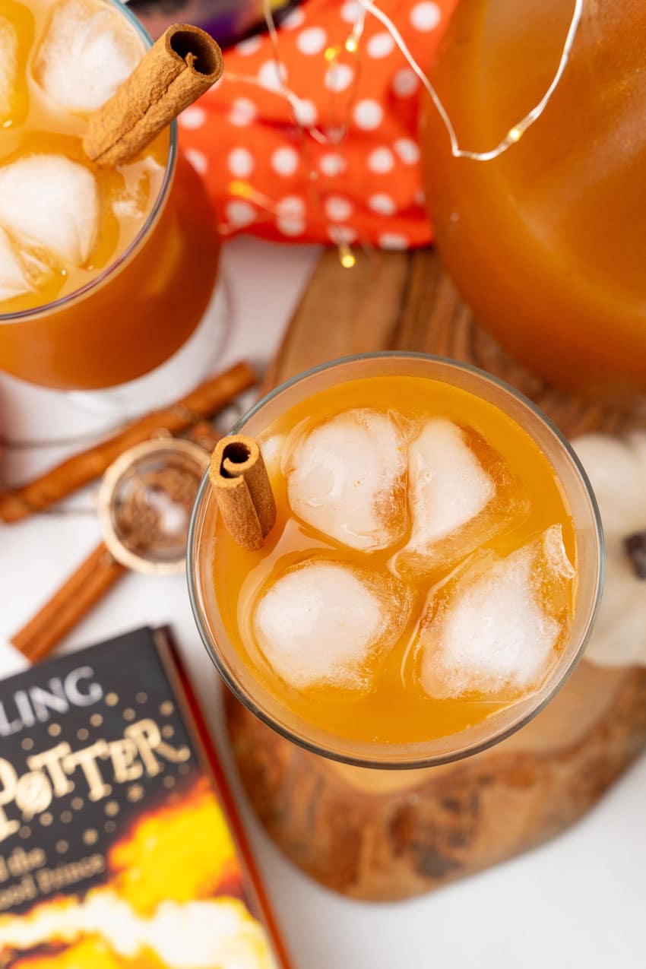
(1) How far are the glass rim located at [413, 760] and the cinnamon stick on table located at [83, 585] from each other?
(A) 121 millimeters (B) 64 millimeters
Solution: A
(2) Give me the range from the camera to the glass rim located at [413, 760].
(A) 515 millimeters (B) 266 millimeters (C) 137 millimeters
Solution: B
(3) Tell me how far into the scene the ice cube located at [497, 622] sits, measured from the camera.
(A) 555 millimeters (B) 1130 millimeters (C) 134 millimeters (D) 272 millimeters
Solution: D
(4) Does the drinking glass located at [498, 718] appear closer to the camera than the cinnamon stick on table located at [83, 585] in this picture?
(A) Yes (B) No
Solution: A
(5) Guess how far the cinnamon stick garnish located at [153, 94] is from the lens.
(A) 115 millimeters (B) 166 millimeters (C) 239 millimeters
Solution: C
(6) Does the camera see point [642, 341] at a greater distance than point [503, 805]?
(A) Yes (B) No
Solution: B
